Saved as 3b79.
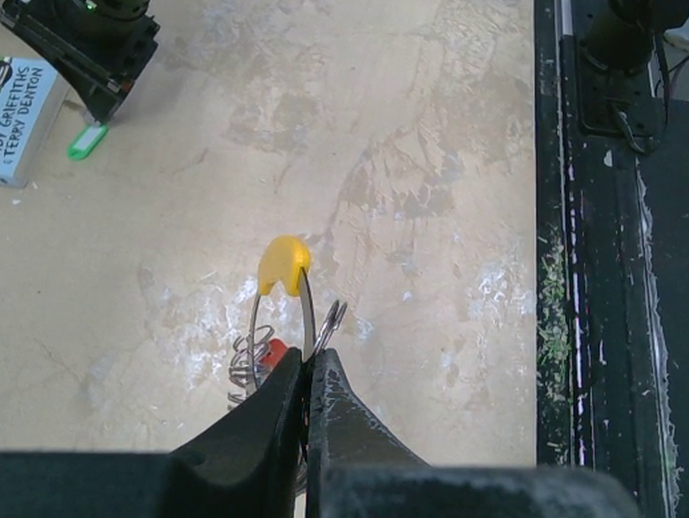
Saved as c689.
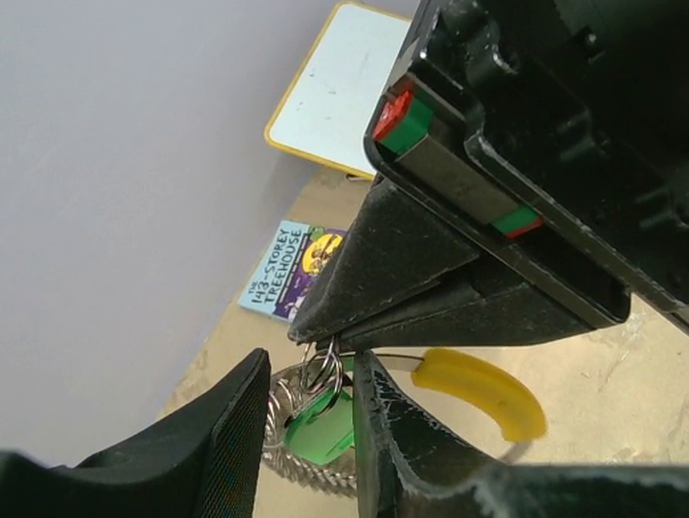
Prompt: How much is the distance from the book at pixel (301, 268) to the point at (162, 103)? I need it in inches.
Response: My estimate is 9.9in.

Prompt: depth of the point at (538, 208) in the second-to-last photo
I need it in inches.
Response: Roughly 18.5in.

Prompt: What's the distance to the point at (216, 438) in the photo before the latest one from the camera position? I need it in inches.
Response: That's 3.2in.

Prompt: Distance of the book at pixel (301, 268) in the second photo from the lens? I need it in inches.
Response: It's roughly 25.4in from the lens.

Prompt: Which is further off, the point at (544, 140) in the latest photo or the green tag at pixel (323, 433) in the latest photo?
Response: The green tag at pixel (323, 433) in the latest photo is deeper.

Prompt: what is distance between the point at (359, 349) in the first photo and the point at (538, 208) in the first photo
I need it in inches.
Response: Estimated: 8.2in.

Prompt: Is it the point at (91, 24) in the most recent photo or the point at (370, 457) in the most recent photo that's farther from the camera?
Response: The point at (91, 24) in the most recent photo is further away.

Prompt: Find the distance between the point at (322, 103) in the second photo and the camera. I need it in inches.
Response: 26.1in from the camera.

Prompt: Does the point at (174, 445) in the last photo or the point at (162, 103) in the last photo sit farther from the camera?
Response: The point at (162, 103) in the last photo is further away.

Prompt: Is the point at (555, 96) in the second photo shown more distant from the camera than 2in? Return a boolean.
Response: true

